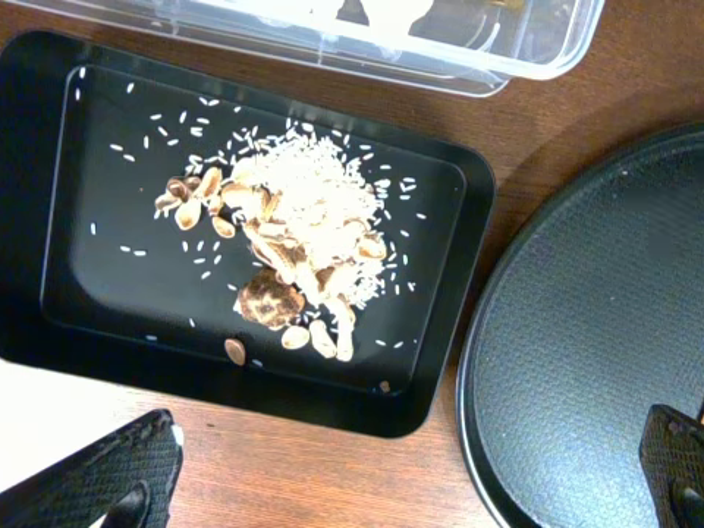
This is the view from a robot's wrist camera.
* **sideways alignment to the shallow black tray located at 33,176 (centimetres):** left by 22.7
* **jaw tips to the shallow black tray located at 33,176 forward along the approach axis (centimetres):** 20.4
